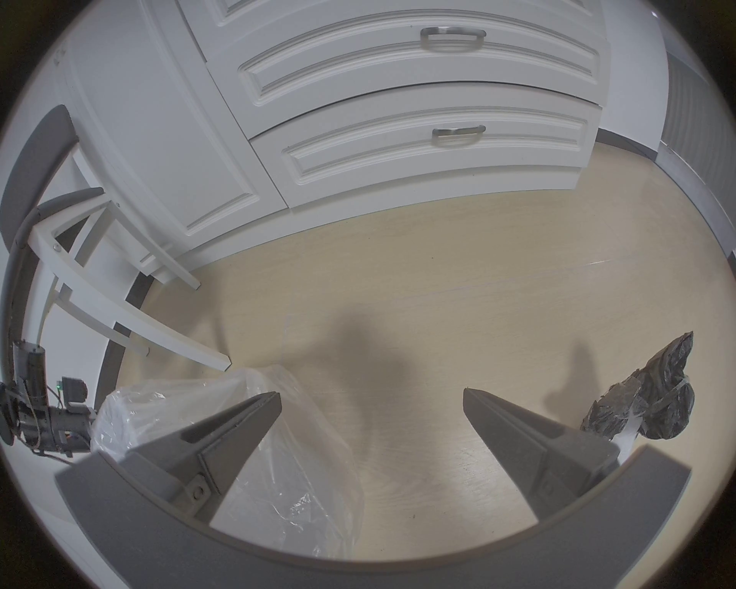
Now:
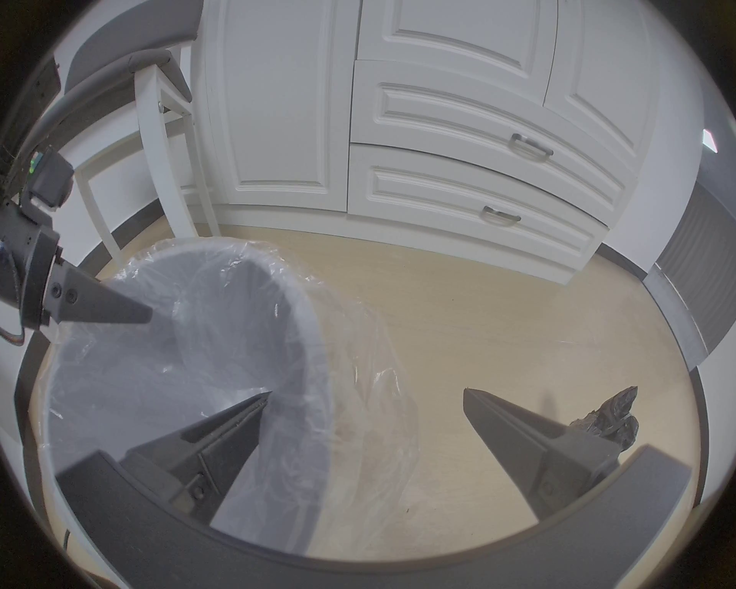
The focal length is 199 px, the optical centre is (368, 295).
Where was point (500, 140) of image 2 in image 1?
[407, 45]
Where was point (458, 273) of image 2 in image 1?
[434, 221]
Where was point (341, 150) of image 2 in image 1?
[245, 151]
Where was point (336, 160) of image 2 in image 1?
[247, 164]
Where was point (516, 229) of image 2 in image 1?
[486, 142]
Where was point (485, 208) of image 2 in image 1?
[435, 133]
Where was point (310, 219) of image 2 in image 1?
[262, 229]
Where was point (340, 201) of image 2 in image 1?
[275, 199]
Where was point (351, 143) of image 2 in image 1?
[249, 139]
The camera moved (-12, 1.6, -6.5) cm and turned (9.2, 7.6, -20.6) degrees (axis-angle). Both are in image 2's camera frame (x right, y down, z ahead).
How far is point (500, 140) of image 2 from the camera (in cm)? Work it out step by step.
Same point in image 1: (407, 45)
Lens distortion: too large to triangulate
Estimated depth ≈ 30.9 cm
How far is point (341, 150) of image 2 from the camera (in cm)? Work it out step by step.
Same point in image 1: (245, 151)
Lens distortion: too large to triangulate
Estimated depth ≈ 39.6 cm
